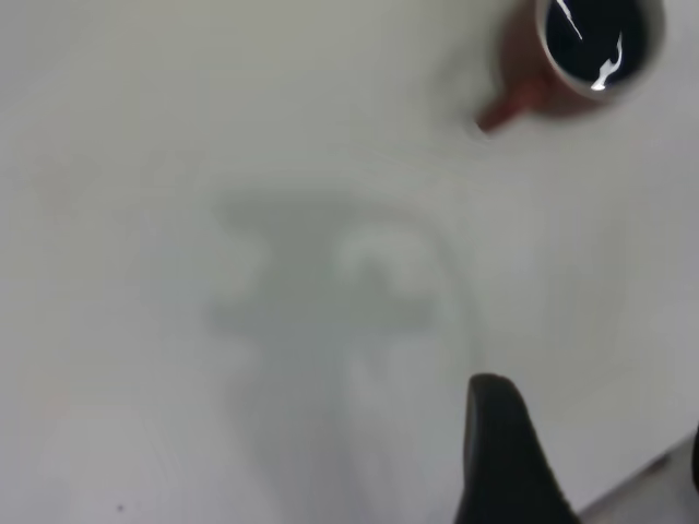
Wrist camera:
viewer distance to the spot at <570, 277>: 20.3in
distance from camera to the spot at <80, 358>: 20.1in
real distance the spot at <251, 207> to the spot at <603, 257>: 10.7in
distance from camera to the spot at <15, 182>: 19.7in
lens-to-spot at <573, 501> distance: 20.7in
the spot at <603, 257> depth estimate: 20.3in
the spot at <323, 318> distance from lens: 20.2in
